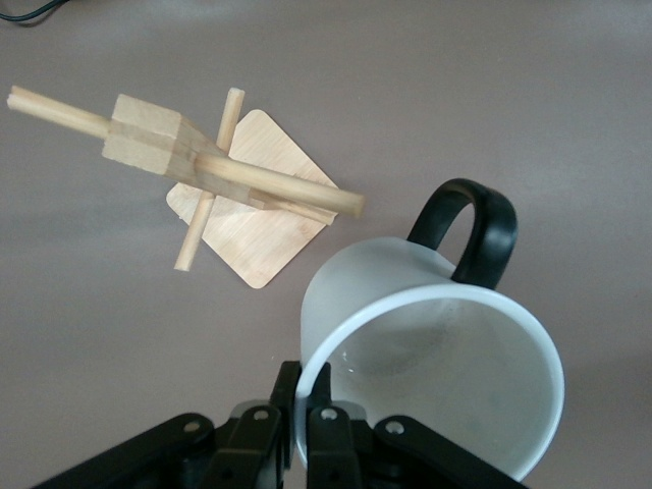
| true distance pixel column 530, row 398 to pixel column 58, row 268 | 52.5 centimetres |
| pixel column 58, row 268 camera range | 47.8 centimetres |
| larger camera distance pixel column 443, row 220 or pixel column 373, row 212 | pixel column 373, row 212 |
| distance from pixel column 571, row 21 to pixel column 455, row 259 | 33.2 centimetres |
| range pixel column 443, row 220 to pixel column 113, row 285 | 44.9 centimetres |
| range to pixel column 455, row 259 | 50.2 centimetres |
| farther target (pixel column 113, row 285, pixel column 530, row 398) | pixel column 113, row 285 |
